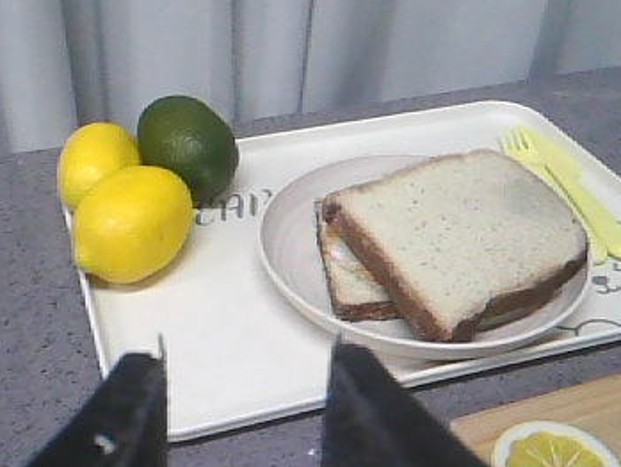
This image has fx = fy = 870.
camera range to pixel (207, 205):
60 cm.
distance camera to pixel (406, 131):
69 cm.
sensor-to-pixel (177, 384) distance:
46 cm.
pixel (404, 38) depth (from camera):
79 cm.
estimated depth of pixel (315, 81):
72 cm.
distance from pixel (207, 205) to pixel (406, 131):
18 cm.
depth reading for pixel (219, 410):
45 cm.
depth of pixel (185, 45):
65 cm.
